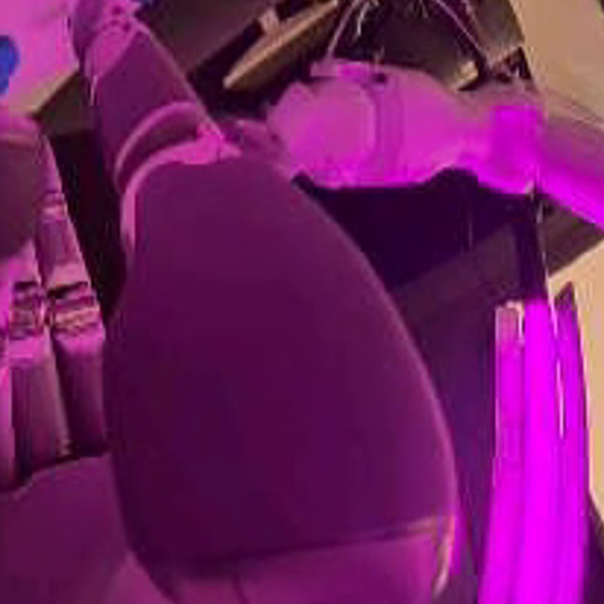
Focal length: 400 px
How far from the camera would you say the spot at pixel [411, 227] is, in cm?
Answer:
about 292.4 cm
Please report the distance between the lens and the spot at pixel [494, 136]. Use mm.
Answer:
about 533 mm
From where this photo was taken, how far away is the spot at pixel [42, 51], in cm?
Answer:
about 23.4 cm
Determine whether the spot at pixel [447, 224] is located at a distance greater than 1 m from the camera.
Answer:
yep
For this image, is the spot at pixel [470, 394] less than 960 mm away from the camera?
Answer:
nope
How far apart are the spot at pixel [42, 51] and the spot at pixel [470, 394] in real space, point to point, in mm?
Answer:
about 2258 mm
